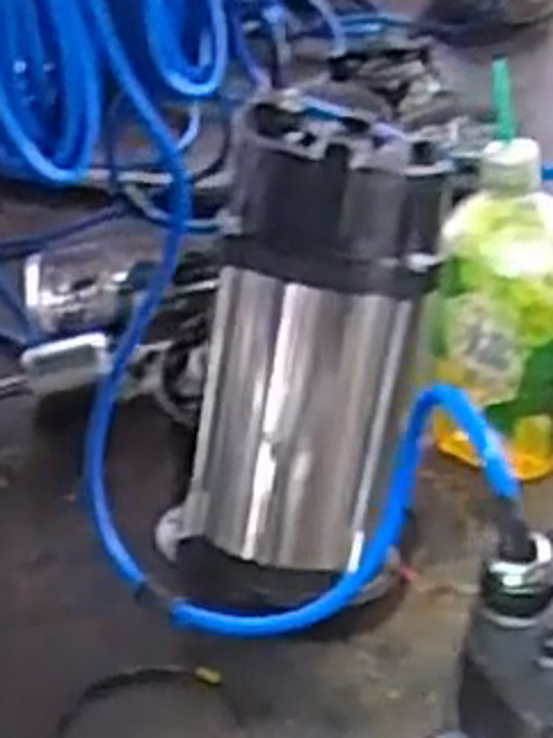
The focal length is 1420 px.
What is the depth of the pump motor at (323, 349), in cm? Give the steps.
Edge pixels: (353, 107), (253, 608)
True span ≈ 28.4 cm
Span in pixels = √((353 - 253)² + (608 - 107)²) = 511 px
Distance from the camera = focal length × true span / span in pixels = 1420 × 28.4 / 511 = 78.9 cm
